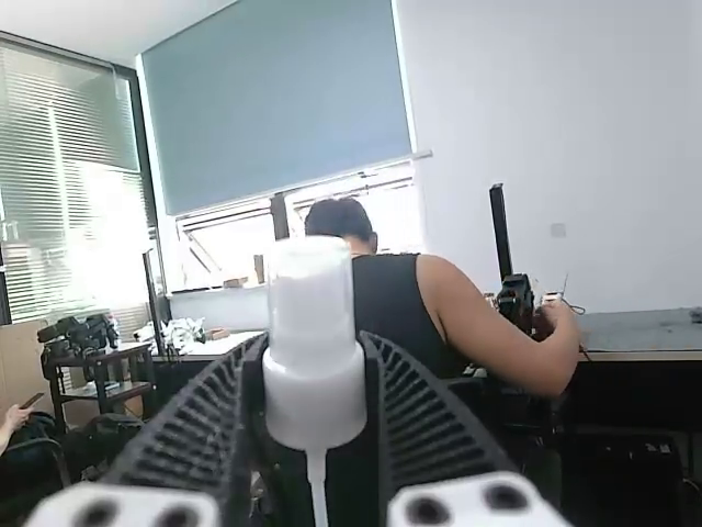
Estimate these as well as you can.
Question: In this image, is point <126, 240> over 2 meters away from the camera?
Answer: yes

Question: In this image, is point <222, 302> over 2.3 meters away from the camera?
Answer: yes

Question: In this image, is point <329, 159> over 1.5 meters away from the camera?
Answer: yes

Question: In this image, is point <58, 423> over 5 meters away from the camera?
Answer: no

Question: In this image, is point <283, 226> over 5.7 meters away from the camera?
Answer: no

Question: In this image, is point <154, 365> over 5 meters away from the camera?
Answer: no

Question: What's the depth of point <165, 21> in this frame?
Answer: 2.78 meters

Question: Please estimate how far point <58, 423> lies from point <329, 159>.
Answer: 1.68 meters

